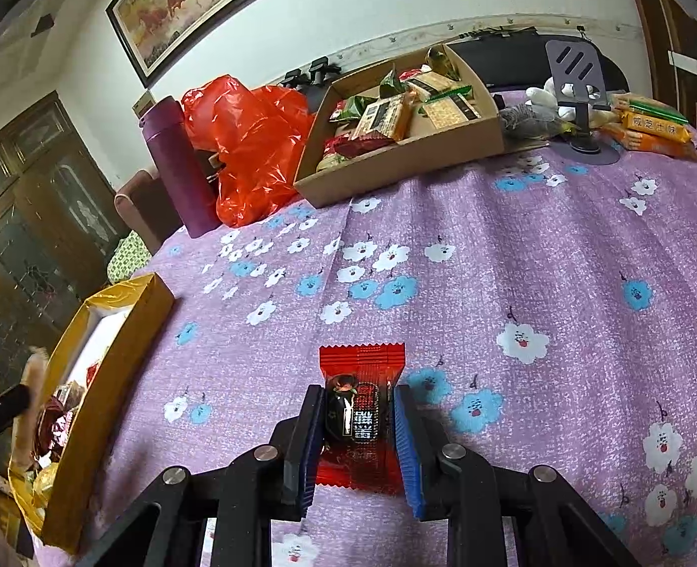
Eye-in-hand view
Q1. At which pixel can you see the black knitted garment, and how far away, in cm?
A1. can't see any black knitted garment

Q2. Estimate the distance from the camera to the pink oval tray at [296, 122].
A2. not in the image

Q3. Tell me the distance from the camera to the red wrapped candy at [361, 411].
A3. roughly 11 cm

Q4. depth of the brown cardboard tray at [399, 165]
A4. roughly 25 cm

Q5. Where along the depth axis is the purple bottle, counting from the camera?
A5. roughly 37 cm

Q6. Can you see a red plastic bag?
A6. yes

